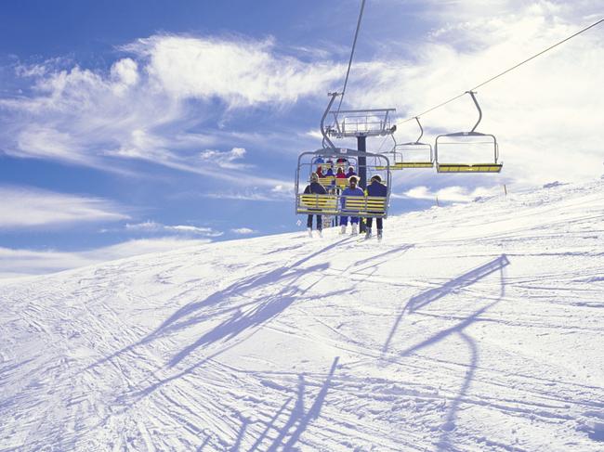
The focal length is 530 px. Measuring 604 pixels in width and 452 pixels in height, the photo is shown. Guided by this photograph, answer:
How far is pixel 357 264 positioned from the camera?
10.3m

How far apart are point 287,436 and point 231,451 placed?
440 mm

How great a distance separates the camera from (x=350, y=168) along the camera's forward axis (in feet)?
56.7

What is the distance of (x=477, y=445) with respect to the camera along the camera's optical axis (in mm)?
3707

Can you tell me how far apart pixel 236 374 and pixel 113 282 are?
819 cm

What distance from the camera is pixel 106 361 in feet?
22.0

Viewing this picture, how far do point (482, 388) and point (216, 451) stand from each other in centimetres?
225

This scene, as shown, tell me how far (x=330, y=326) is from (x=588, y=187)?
523 inches

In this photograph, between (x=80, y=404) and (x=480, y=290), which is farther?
(x=480, y=290)

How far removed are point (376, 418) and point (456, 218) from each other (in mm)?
12702

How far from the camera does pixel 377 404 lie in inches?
176

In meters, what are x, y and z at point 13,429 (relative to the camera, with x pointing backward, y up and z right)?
(-5.05, -1.95, -2.77)

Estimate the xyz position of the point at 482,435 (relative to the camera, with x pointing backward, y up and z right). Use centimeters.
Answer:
(-380, -151, 130)

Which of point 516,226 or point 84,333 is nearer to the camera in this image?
point 84,333

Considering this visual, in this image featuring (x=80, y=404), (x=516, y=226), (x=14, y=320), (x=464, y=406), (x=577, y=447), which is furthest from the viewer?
(x=516, y=226)

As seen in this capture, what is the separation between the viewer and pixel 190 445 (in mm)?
4199

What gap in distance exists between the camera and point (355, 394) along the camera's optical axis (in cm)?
467

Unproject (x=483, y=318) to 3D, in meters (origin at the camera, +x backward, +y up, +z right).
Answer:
(-6.13, -1.08, 2.11)

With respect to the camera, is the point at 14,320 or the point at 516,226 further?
the point at 516,226

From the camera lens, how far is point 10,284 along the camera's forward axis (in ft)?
50.7

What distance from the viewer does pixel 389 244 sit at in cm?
1243

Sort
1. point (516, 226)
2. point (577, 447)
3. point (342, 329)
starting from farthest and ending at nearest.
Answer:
point (516, 226)
point (342, 329)
point (577, 447)

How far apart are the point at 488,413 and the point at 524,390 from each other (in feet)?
1.64
